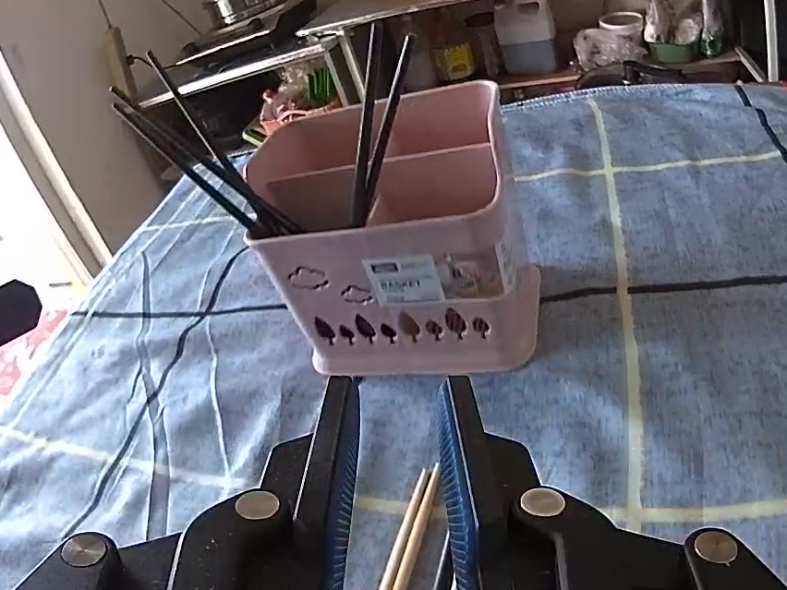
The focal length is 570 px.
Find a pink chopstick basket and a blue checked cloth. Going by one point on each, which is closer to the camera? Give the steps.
Pink chopstick basket: pixel (435, 288), depth ~ 30.5 cm
Blue checked cloth: pixel (748, 359), depth ~ 26.5 cm
Comparison: 26.5 < 30.5
Closer: blue checked cloth
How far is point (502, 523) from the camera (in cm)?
7.6
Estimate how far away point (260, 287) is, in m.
0.472
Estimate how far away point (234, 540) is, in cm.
6.9
